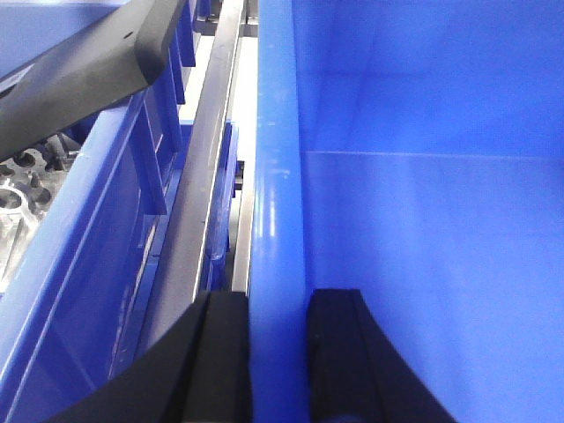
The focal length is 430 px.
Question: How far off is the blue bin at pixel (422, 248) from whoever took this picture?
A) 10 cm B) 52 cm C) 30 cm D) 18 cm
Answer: C)

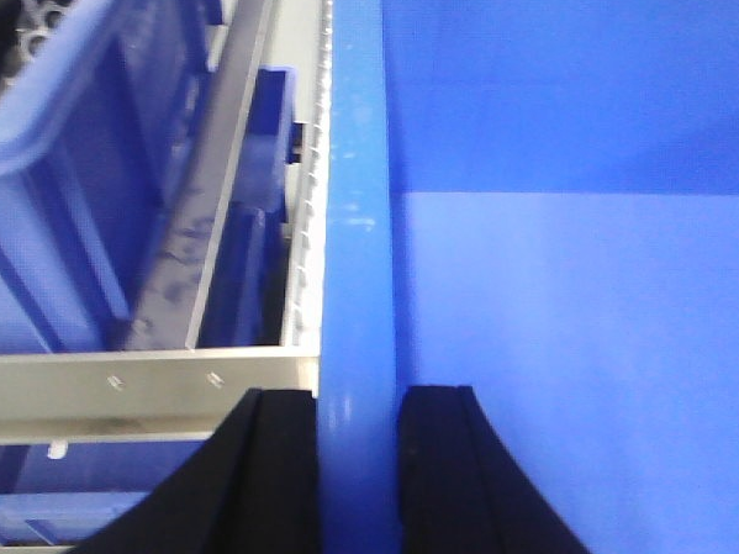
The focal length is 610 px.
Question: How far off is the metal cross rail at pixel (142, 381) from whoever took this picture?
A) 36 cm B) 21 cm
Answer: A)

